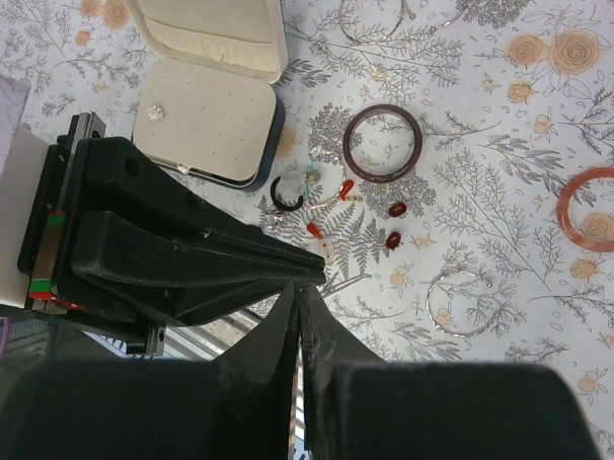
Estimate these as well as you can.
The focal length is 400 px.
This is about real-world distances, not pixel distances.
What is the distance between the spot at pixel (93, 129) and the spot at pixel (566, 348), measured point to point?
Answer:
0.415 meters
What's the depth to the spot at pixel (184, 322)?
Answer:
0.203 meters
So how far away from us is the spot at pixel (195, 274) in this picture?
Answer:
0.163 meters
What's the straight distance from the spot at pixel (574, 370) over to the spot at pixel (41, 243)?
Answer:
0.428 meters
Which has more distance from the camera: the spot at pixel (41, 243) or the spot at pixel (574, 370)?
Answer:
the spot at pixel (574, 370)
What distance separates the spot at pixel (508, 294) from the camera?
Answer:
0.376 meters
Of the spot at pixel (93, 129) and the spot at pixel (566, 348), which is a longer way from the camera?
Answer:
the spot at pixel (566, 348)
